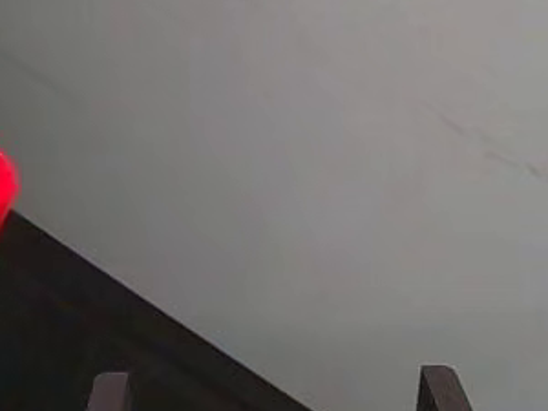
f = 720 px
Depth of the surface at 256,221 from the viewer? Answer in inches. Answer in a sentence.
The camera is separated from the surface at 256,221 by 29.0 inches.
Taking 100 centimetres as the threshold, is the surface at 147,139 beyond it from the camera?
No.
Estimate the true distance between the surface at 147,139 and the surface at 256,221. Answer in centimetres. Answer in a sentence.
A straight line from the surface at 147,139 to the surface at 256,221 would be 13.9 centimetres long.
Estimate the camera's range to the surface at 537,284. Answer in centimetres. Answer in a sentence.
The estimated depth of the surface at 537,284 from the camera is 71.1 centimetres.
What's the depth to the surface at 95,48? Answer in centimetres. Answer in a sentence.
The surface at 95,48 appears at a camera distance of 69.5 centimetres.
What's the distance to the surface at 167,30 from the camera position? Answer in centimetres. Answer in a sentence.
The surface at 167,30 appears at a camera distance of 67.7 centimetres.
